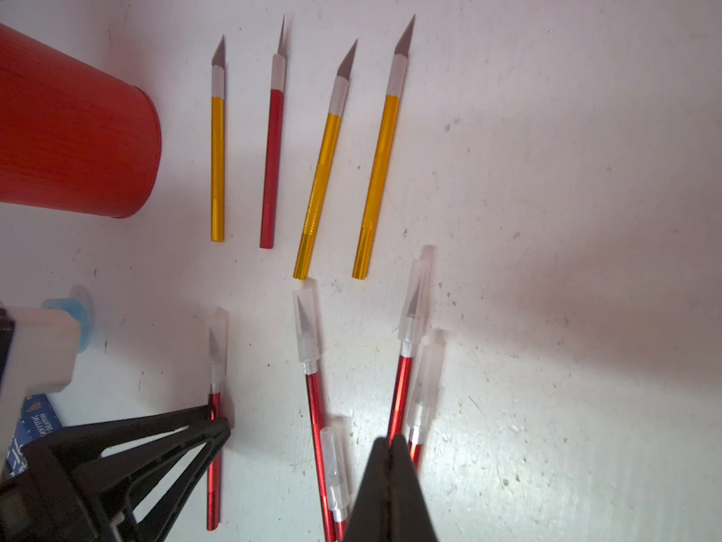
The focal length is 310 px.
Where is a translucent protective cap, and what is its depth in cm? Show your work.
Pixel: (332, 454)
Edges: (329, 427), (341, 521)
Span in pixels = sqrt((341 - 329)^2 + (521 - 427)^2) = 95 px
True span ≈ 5.3 cm
Depth = focal length * true span / span in pixels = 310 * 5.3 / 95 = 17.3 cm
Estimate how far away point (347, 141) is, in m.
0.186
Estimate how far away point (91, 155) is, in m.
0.213
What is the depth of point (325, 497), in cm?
18.6
